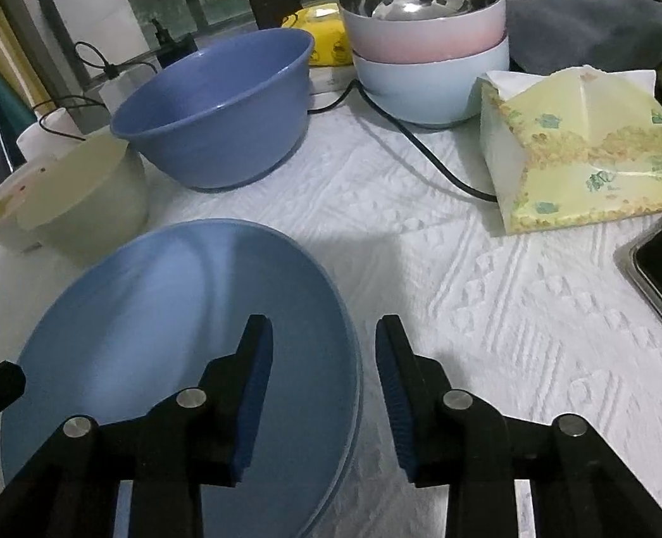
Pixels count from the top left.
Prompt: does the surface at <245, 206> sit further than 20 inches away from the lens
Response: no

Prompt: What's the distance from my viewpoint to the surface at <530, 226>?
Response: 6.8 inches

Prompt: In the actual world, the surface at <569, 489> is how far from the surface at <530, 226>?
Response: 5.7 inches

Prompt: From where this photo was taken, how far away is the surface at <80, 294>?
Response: 7.5 inches

